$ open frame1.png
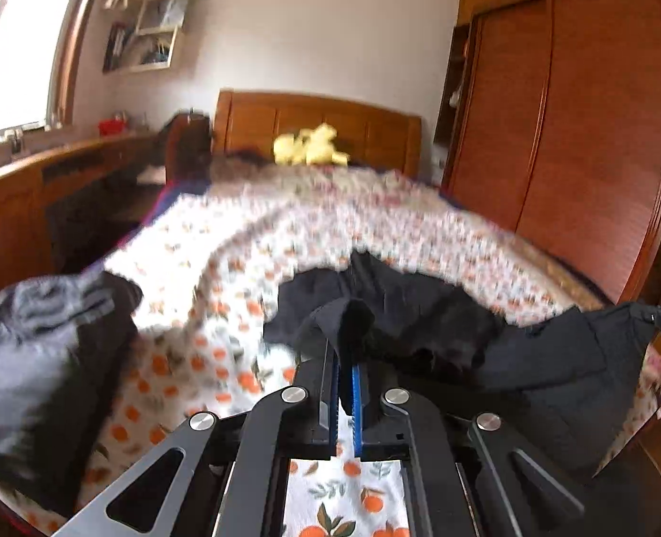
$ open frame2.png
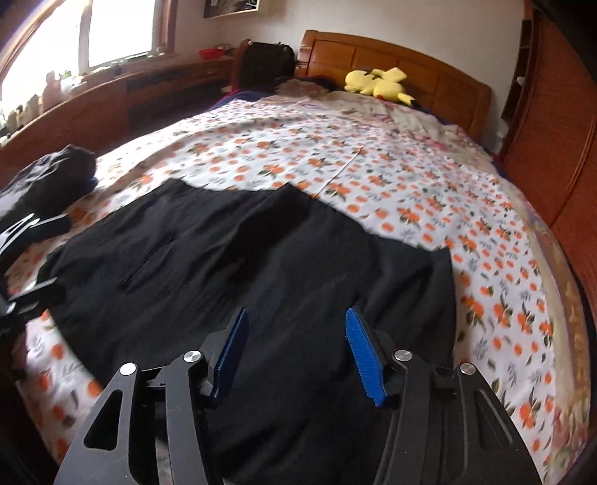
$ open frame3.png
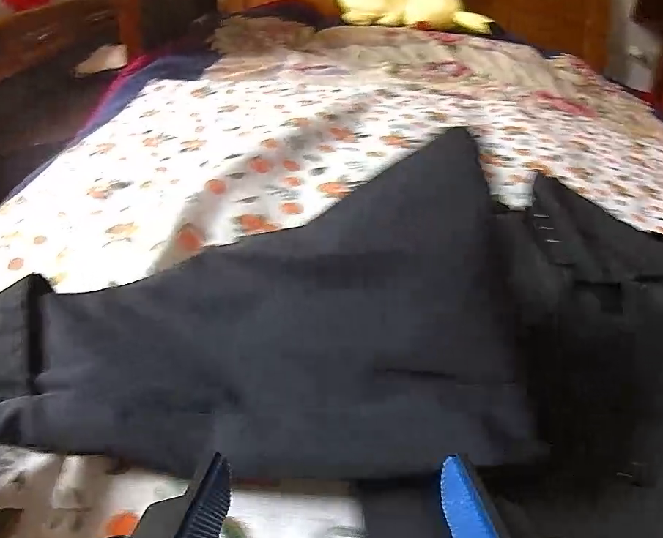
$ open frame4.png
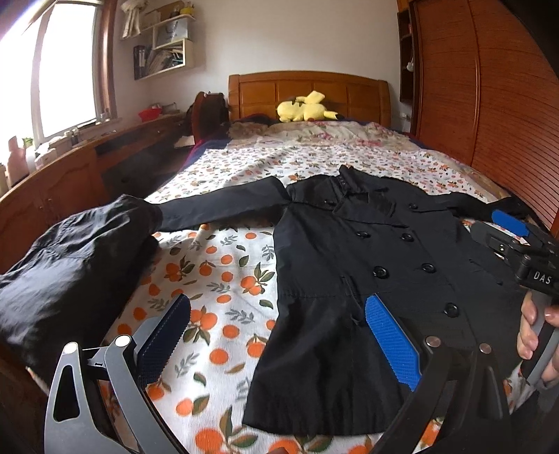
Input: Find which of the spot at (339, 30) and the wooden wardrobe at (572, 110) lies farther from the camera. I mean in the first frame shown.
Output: spot at (339, 30)
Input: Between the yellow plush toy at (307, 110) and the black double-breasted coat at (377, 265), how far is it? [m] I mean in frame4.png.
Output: 1.586
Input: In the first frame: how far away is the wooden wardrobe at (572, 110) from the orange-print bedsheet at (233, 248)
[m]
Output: 1.413
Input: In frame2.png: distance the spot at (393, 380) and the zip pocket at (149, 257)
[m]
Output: 0.253
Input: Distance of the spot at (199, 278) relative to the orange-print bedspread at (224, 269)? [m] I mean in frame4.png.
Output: 0.044
